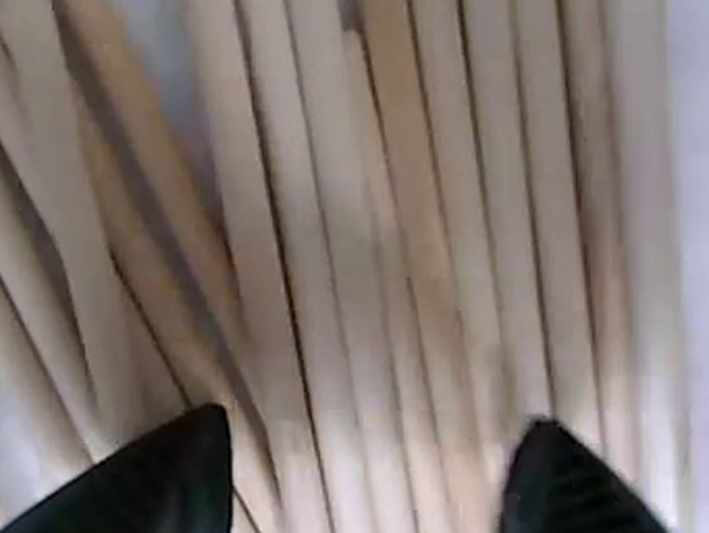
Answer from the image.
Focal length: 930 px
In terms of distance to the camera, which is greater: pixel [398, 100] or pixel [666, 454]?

Pixel [666, 454]

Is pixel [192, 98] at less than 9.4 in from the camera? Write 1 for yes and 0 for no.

1

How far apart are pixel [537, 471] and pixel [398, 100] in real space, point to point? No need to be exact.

2 in

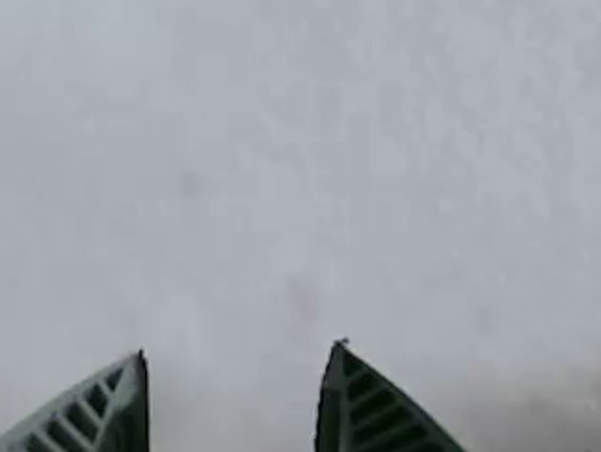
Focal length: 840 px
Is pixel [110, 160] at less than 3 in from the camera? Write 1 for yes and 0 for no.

0

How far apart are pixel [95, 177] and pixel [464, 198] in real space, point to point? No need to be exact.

3 in

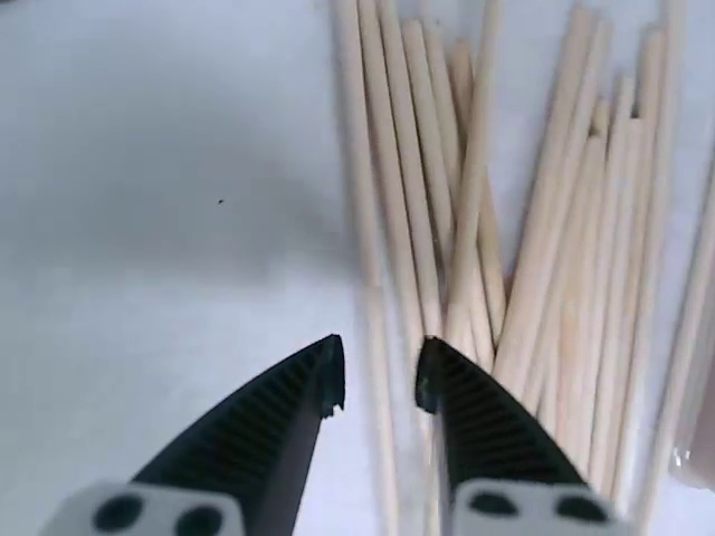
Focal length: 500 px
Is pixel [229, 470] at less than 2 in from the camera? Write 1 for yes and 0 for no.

0

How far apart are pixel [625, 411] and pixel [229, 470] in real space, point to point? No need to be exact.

6 in

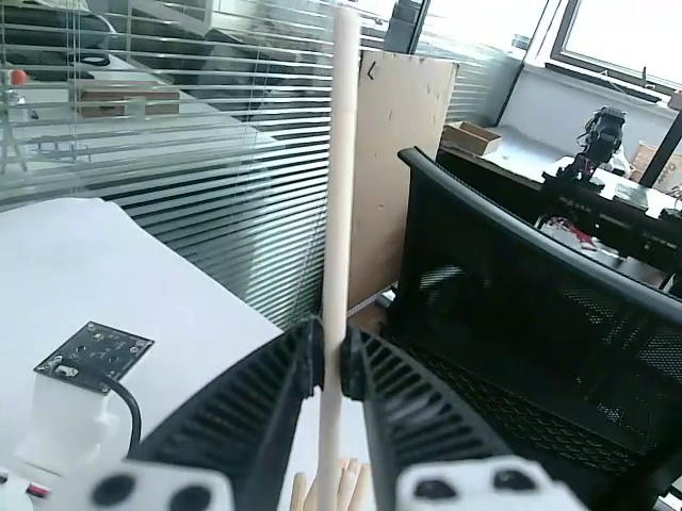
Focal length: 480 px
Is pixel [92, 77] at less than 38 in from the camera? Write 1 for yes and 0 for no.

1

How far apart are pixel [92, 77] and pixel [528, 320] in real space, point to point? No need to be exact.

28 in

